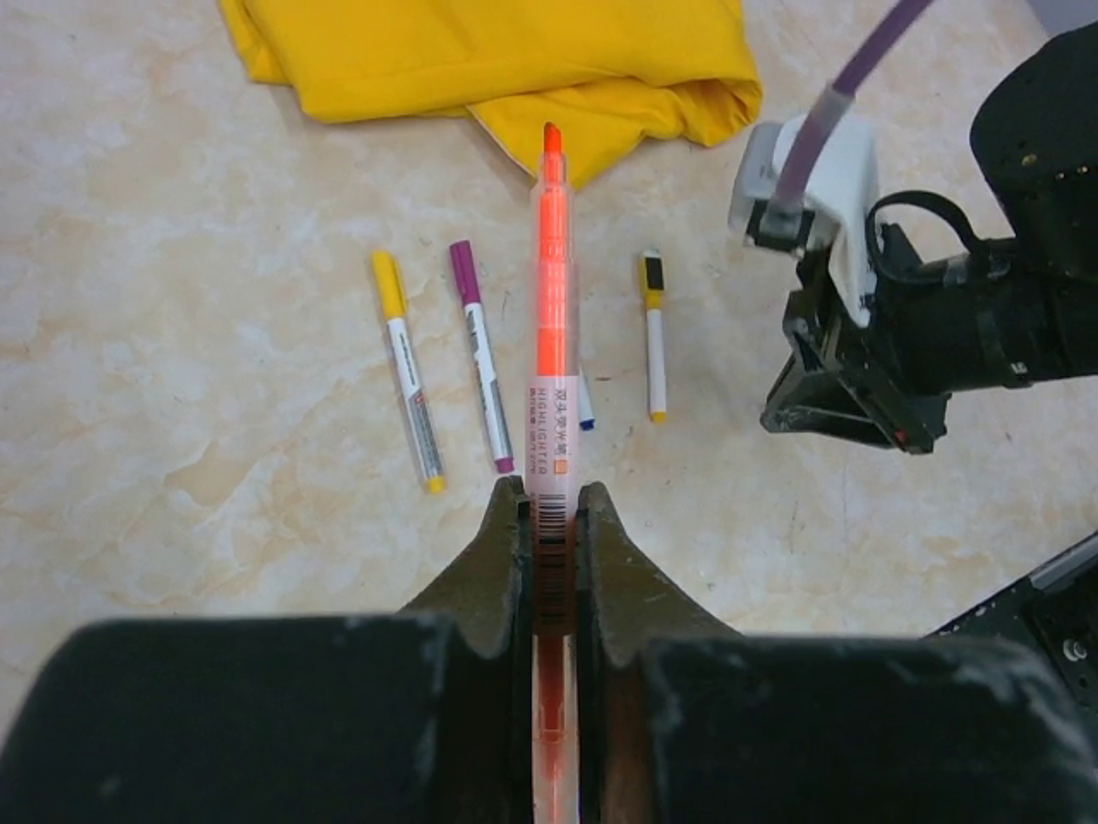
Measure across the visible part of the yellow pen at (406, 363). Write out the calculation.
Real span: about 14.0 cm
Edge pixels: (382, 251), (436, 493)
Span in pixels = sqrt((436 - 382)^2 + (493 - 251)^2) = 248 px
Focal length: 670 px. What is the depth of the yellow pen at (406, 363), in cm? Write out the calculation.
Depth = focal length * real span / span in pixels = 670 * 14.0 / 248 = 37.8 cm
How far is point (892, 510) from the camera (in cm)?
43.4
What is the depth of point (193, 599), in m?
0.320
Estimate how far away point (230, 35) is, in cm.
40.4
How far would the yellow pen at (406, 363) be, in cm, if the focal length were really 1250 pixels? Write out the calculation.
Depth = focal length * real span / span in pixels = 1250 * 14.0 / 248 = 70.6 cm
